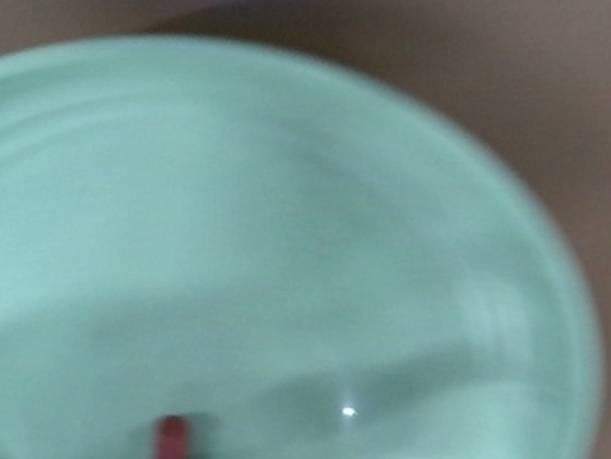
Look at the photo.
In this photo, of point <341, 92> and point <371, 202>, the more distant one is point <371, 202>.
The range from the camera to point <445, 295> is 16.2 cm.
A straight line from point <483, 202> to point <366, 77> would be 3.7 cm long.
In this image, the depth of point <366, 77> is roughly 14.7 cm.
